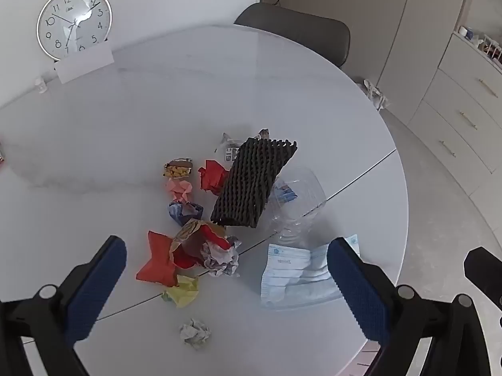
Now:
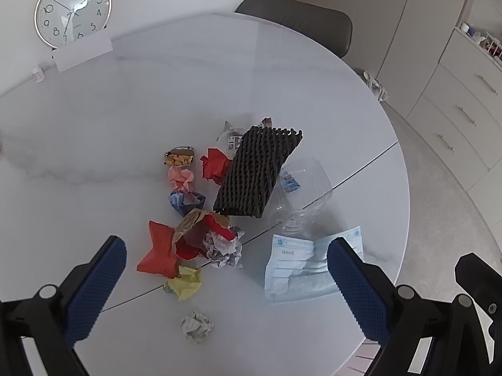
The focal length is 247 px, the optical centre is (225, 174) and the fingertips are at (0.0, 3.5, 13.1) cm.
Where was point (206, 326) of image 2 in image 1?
[203, 333]
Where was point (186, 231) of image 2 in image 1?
[183, 241]
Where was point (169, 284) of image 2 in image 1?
[168, 292]
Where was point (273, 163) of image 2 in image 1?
[267, 173]
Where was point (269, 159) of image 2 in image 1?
[264, 170]
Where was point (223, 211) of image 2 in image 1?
[221, 221]
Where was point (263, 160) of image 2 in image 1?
[258, 171]
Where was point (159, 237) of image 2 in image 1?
[158, 247]
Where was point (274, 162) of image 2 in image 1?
[268, 173]
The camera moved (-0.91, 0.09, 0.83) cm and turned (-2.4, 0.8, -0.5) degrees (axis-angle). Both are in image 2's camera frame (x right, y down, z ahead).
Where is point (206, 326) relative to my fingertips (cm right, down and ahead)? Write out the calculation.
Same point in image 1: (203, 333)
Lens distortion: too large to triangulate
Estimated depth ~ 27.5 cm
Right of the camera ~ -2.5 cm
Down from the camera ~ 19.7 cm
From the fingertips = (right, down, depth) - fingertips = (-2.5, 19.7, 27.5) - (0.0, 3.5, 13.1) = (-2.5, 16.2, 14.4) cm
Between the fingers? no
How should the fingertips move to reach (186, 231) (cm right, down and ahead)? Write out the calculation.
Same point in image 1: (183, 241)
Lens distortion: small
Without the rotation = (183, 241) rotated by (2.4, -0.8, 0.5) degrees = (179, 230)
Disparity in x = 179 - 186 = -7 px, too small to triangulate
Estimated depth ~ 27.0 cm
Right of the camera ~ -4.4 cm
Down from the camera ~ 6.4 cm
From the fingertips = (right, down, depth) - fingertips = (-4.4, 6.4, 27.0) - (0.0, 3.5, 13.1) = (-4.4, 2.9, 13.9) cm
Between the fingers? no
